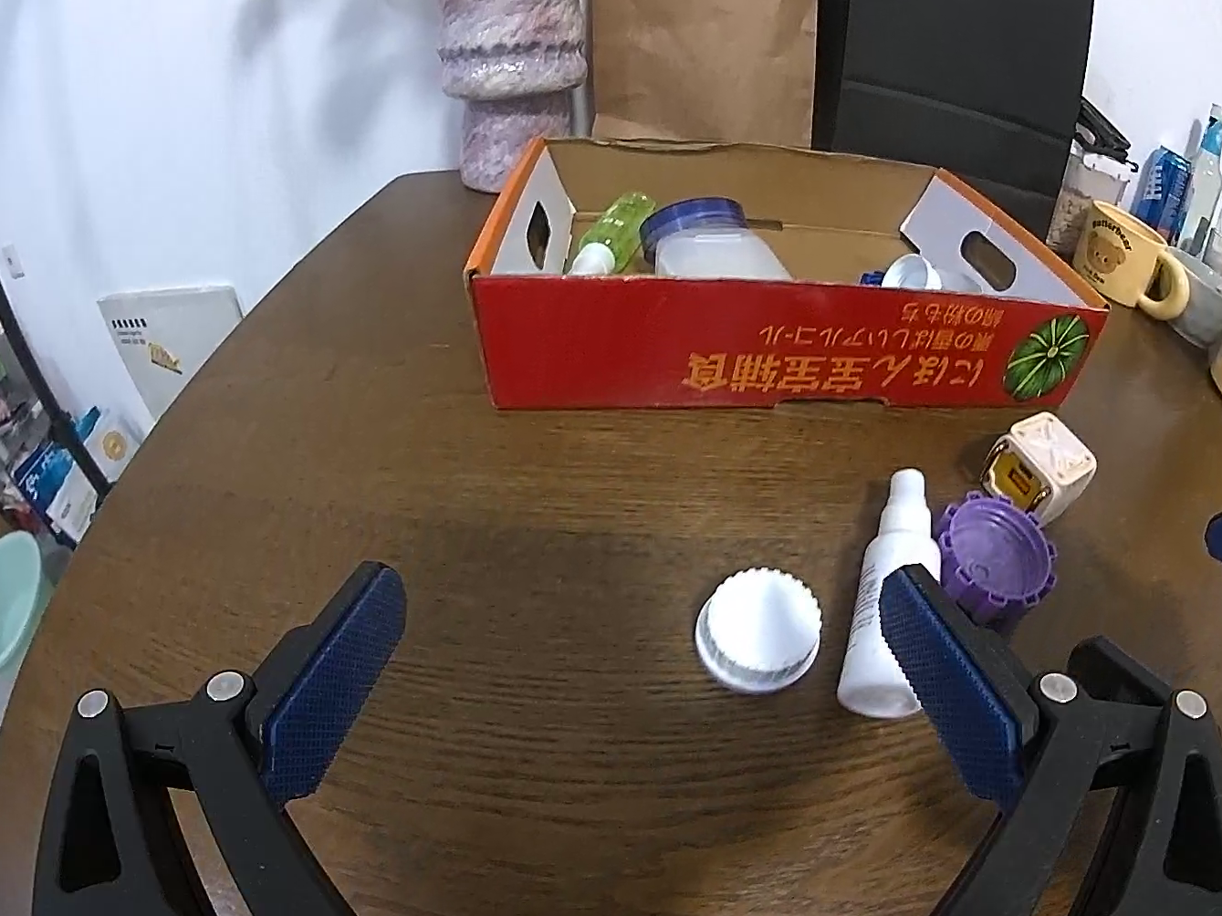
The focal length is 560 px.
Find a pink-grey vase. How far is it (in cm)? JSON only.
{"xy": [509, 51], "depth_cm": 37.3}
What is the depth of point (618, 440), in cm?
24.0
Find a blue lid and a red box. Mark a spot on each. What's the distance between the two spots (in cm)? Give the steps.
Blue lid: pixel (697, 212), depth ≈ 29.8 cm
Red box: pixel (631, 339), depth ≈ 22.6 cm
Gap across the image ≈ 8.7 cm
Depth gap = 29.8 - 22.6 = 7.2 cm
Straight-line distance = √(gap across the image² + depth gap²) = √(8.7² + 7.2²) = 11.3 cm
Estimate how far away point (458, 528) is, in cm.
20.1
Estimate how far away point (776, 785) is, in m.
0.131
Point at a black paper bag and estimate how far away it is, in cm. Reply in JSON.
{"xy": [951, 18], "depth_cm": 33.5}
